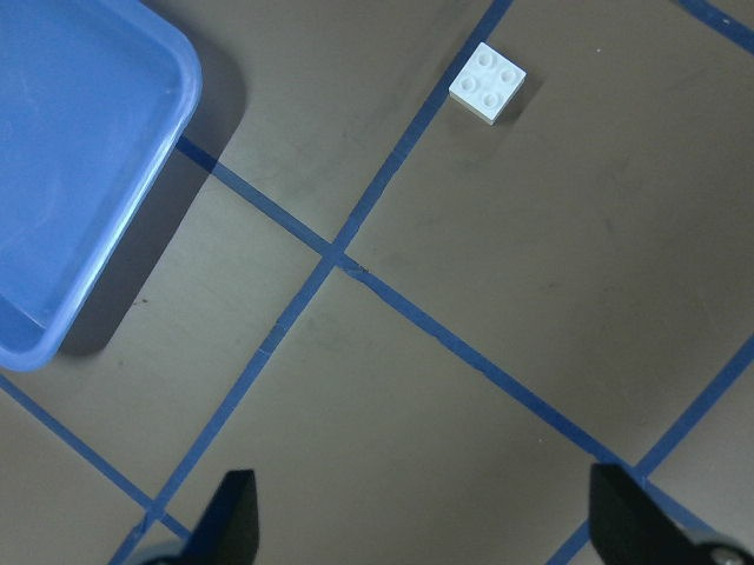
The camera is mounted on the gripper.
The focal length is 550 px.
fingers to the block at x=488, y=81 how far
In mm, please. 237
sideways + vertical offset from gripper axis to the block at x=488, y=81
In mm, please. right 50; up 155
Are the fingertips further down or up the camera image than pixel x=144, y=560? up
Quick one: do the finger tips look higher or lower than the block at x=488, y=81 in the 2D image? lower
